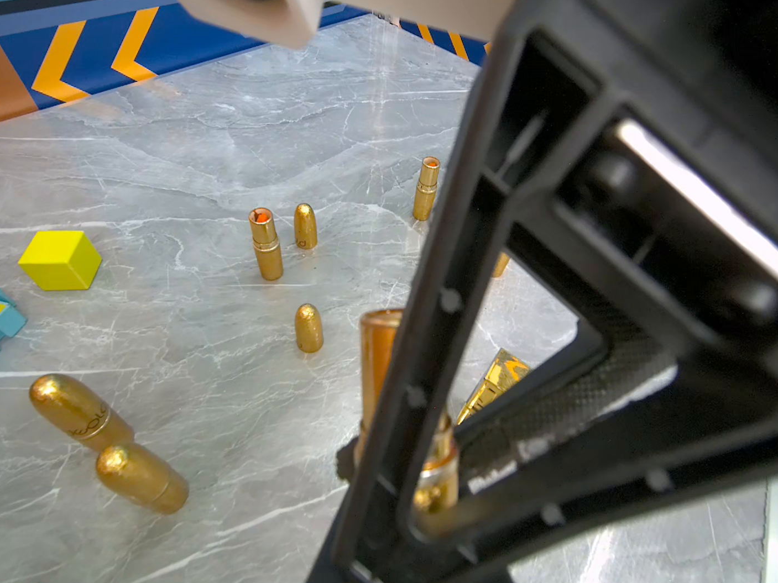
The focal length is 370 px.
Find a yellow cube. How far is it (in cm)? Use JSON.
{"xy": [62, 259], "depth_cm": 25.6}
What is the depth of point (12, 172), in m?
0.336
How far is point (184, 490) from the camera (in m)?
0.205
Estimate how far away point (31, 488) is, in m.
0.203
